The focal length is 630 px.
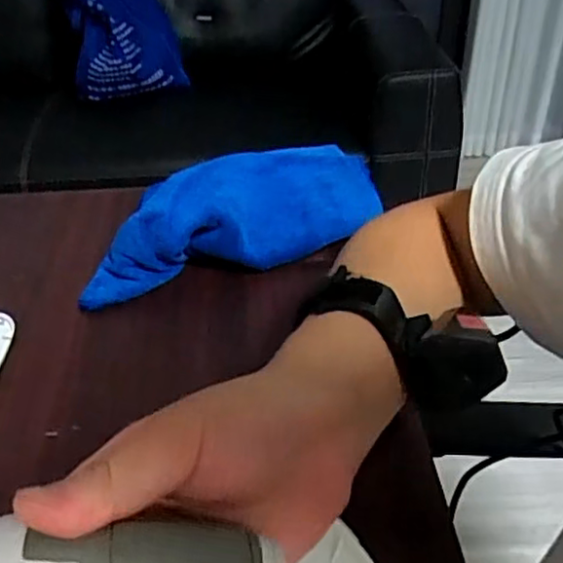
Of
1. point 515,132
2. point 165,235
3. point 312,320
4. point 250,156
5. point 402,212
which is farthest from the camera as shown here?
point 515,132

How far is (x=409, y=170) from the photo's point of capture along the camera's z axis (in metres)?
1.572

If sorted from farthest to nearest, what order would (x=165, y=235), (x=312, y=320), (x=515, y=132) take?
(x=515, y=132) → (x=165, y=235) → (x=312, y=320)

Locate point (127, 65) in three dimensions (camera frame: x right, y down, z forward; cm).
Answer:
(-40.0, -55.9, 156.7)

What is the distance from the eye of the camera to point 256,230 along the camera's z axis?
52.0cm

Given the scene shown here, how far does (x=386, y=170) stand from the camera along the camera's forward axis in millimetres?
1558

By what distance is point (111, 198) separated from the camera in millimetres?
620

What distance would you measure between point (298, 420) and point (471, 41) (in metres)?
2.230

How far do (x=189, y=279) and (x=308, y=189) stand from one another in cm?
13.2

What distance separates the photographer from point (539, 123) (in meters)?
2.425

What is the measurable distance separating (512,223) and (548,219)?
0.021 meters

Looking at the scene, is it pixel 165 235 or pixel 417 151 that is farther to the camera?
pixel 417 151

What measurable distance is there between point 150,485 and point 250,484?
3.7cm

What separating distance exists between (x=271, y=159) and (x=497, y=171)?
0.246 metres

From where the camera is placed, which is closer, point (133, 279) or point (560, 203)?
point (560, 203)

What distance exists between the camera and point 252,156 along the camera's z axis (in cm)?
55.7

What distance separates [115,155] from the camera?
181.4 centimetres

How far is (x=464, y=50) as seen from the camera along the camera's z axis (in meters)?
2.178

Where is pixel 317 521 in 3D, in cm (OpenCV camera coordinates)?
(1.2, 8.3, 23.2)

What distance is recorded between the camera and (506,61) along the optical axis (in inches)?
87.27

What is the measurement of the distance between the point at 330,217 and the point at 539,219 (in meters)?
0.234

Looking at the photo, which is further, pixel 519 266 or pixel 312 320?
pixel 519 266

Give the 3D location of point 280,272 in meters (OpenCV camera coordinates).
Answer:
(-0.002, -0.009, 0.536)
